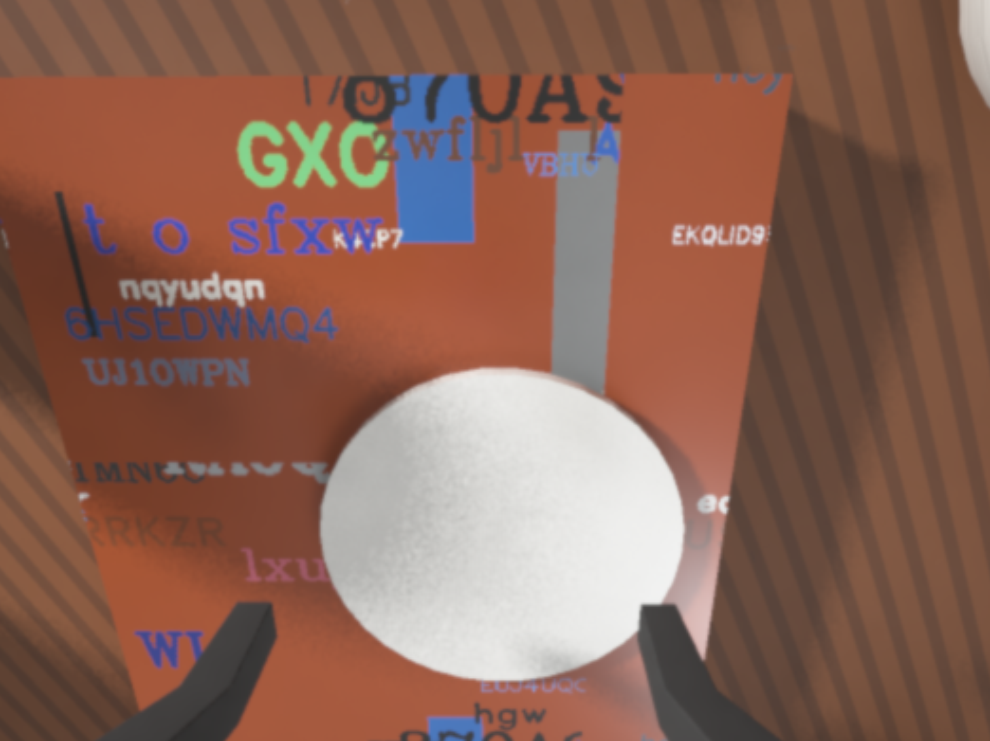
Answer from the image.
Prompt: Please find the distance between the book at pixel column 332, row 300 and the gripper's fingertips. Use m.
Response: 0.073 meters

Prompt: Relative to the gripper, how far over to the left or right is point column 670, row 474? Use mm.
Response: Right by 48 millimeters

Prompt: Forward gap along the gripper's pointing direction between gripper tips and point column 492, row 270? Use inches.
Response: 1.3 inches

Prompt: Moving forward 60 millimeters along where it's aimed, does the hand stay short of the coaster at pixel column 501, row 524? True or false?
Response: False

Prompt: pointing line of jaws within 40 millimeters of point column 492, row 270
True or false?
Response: False

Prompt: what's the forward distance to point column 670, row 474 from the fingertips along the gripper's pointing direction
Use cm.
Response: 2.9 centimeters

